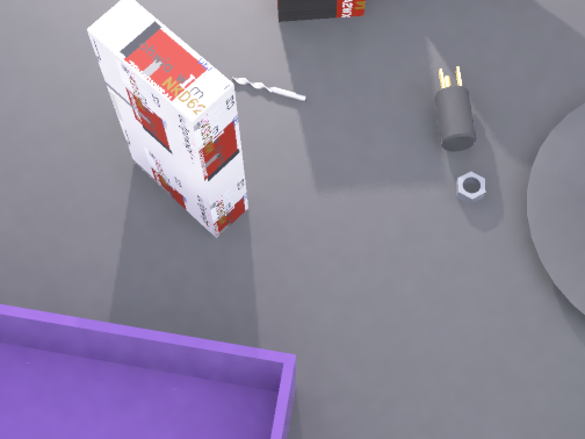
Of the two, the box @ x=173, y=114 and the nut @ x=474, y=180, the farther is the nut.
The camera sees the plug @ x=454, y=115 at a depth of seventy-two centimetres.
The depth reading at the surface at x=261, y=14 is seventy-nine centimetres.
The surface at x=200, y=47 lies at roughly seventy-eight centimetres from the camera.
